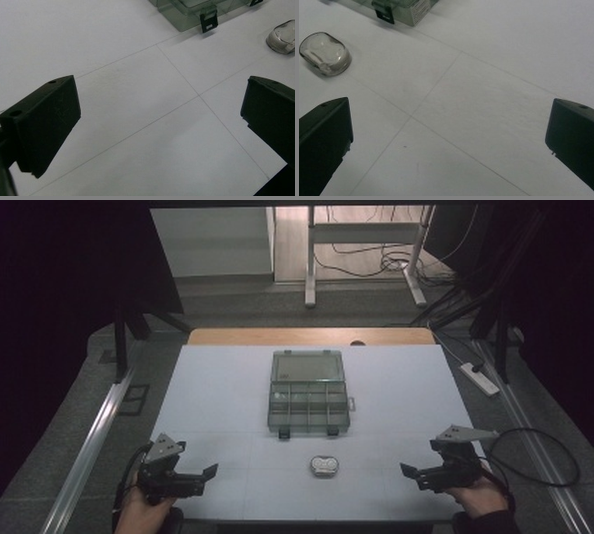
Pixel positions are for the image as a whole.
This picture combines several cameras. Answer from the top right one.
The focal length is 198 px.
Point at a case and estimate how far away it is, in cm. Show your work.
Location: (324, 54)
Edge pixels: (315, 66), (336, 39)
Apparent span = √((336 − 315)² + (66 − 39)²) = 34 px
True span ≈ 4.0 cm
Depth = focal length × true span ÷ apparent span = 198 × 4.0 ÷ 34 = 23.3 cm
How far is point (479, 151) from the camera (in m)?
0.170
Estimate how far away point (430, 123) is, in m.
0.187
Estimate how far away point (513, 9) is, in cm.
24.2
